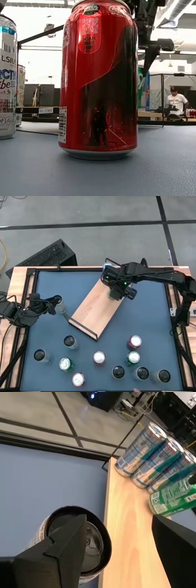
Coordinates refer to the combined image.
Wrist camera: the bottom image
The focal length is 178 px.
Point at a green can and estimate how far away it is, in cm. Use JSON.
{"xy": [181, 495], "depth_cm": 36.2}
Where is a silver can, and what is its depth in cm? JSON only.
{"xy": [97, 542], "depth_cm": 13.3}
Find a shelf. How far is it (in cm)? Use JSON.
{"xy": [132, 527], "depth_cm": 35.7}
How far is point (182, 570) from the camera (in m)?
0.073
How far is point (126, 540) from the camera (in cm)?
32.3
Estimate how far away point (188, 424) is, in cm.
311.8
